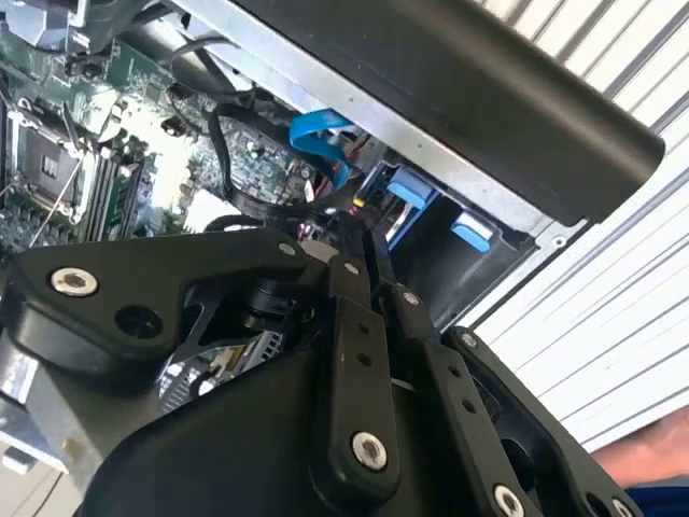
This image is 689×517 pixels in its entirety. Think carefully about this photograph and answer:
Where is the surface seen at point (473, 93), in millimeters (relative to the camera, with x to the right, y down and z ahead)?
(41, -52, 135)

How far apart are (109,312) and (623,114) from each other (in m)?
0.15

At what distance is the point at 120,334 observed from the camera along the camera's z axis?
66mm

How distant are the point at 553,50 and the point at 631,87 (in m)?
0.05

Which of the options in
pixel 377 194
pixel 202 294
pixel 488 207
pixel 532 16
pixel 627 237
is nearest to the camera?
pixel 202 294

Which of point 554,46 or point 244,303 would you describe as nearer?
point 244,303

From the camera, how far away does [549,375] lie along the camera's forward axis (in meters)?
0.40

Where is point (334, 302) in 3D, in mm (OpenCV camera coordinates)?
(-2, 11, 99)

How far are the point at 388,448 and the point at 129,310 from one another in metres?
0.05

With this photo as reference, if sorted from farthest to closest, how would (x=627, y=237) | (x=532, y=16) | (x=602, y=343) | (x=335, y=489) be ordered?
(x=602, y=343) → (x=627, y=237) → (x=532, y=16) → (x=335, y=489)

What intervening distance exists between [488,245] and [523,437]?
8.6 cm

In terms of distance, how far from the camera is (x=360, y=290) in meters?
0.12

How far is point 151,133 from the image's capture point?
1.125ft

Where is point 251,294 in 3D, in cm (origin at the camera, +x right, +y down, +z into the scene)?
(-2.3, 0.9, 10.6)

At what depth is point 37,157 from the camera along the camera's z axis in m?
0.38

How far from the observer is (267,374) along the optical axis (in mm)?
79

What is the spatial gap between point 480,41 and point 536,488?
123 mm

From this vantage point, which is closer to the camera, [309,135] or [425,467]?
[425,467]

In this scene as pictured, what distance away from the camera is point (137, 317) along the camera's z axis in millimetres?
73

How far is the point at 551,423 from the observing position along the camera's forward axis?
0.312 feet

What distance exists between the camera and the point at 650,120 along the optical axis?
0.27m

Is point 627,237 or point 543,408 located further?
point 627,237
